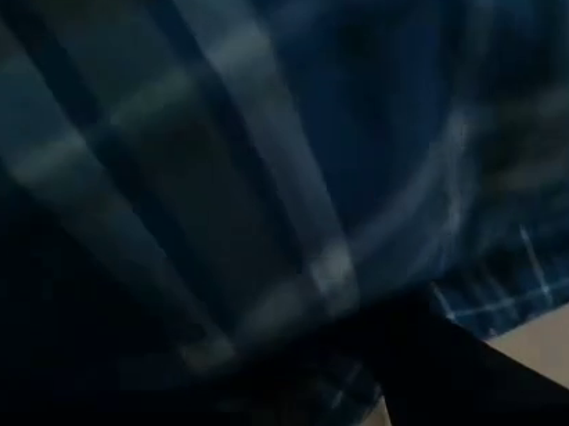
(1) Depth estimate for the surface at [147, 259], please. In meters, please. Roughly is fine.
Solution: 0.06 meters.
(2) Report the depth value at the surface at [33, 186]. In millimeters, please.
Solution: Looks like 56 millimeters.
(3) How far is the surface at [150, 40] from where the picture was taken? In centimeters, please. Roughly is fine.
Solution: Approximately 5 centimeters.
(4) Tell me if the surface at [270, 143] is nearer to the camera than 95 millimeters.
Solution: Yep
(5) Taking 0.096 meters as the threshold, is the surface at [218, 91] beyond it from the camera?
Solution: Nope
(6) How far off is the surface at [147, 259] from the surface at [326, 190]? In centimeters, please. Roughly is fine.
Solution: I get 3 centimeters.
